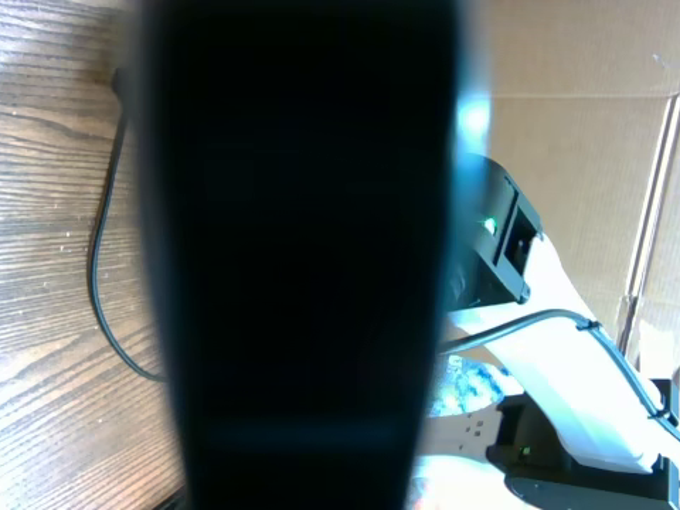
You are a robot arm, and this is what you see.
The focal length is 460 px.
depth from camera for pixel (44, 199)
A rough figure will do. Write numbers in words. two hundred ninety-eight millimetres
How far do you reckon pixel (628, 318) is from pixel (670, 91)? A rough figure will do. Write numbers in words. four hundred thirty-nine millimetres
Judging from the image, how far is pixel (77, 411) from pixel (82, 213)? A rough figure will do. Write numbers in words. one hundred fifty-eight millimetres
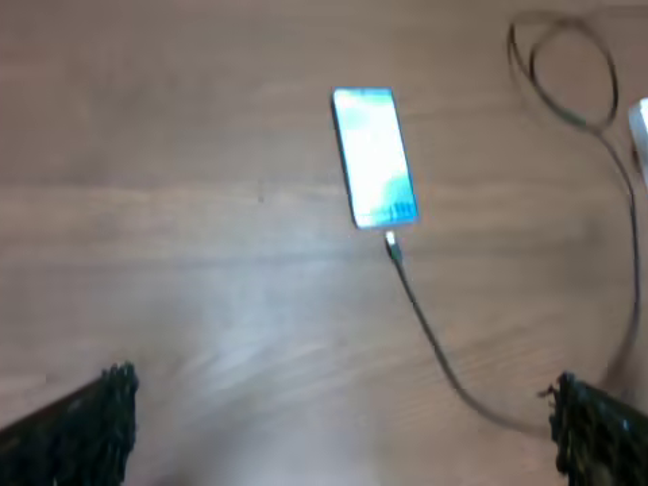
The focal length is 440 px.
depth from camera for pixel (89, 420)
A rough figure will do. Write numbers in words. eighty-one millimetres
How far do you reckon pixel (367, 243) is from pixel (474, 442)? A rough figure will do. Write numbers in words. two hundred forty-two millimetres
Judging from the image, how far is pixel (89, 420) from pixel (555, 323)? A rough figure will do. Write numbers in words. five hundred forty-nine millimetres
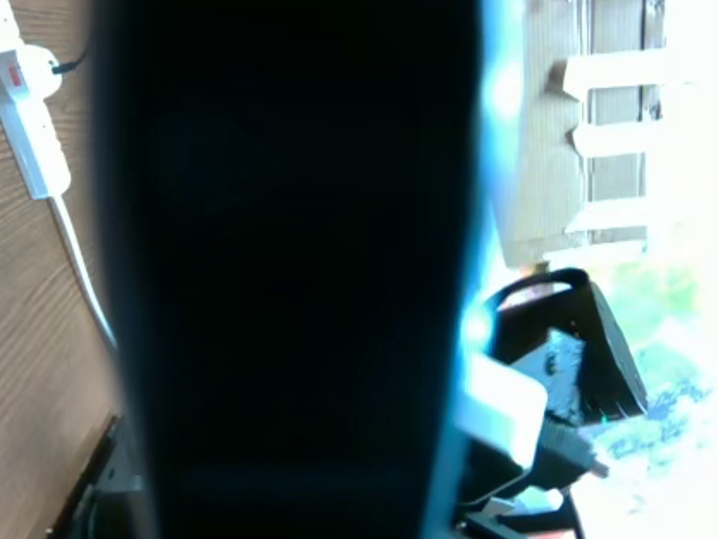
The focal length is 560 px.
depth from camera for pixel (539, 334)
A rough figure will do. Write numbers in words. two hundred thirty-five millimetres
How far do you reckon pixel (675, 388) is from pixel (613, 303)? A rough figure will do. Write numbers in words. two hundred fifty-eight millimetres
Judging from the image, how far is pixel (698, 214) from pixel (512, 181)? A rough figure will do. Write numbers in words. three hundred forty-two millimetres
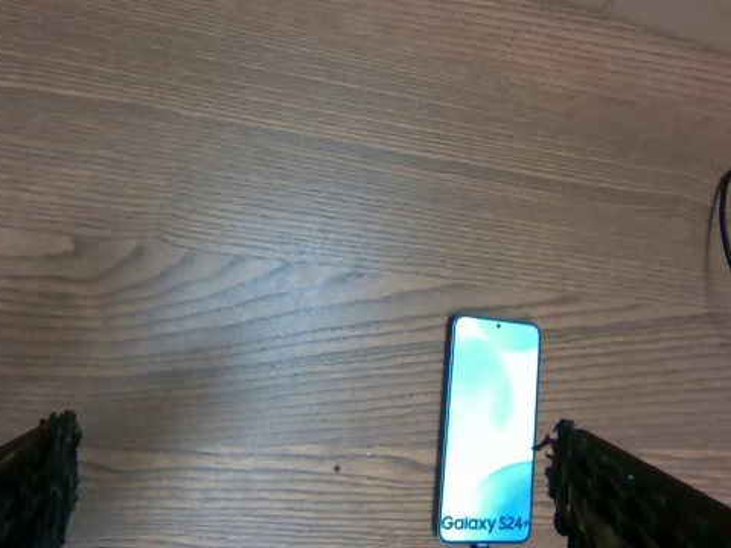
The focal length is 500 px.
depth from camera for pixel (344, 219)
A rough figure will do. Write numbers in words. three hundred forty-eight millimetres
How far do you reckon pixel (344, 219) is from pixel (520, 373)? A rough figure will do. Write numbers in words. one hundred seventy-two millimetres
Judging from the image, how far is pixel (460, 458) from pixel (492, 34)? A rough figure will do. Write numbers in words. three hundred thirty-three millimetres
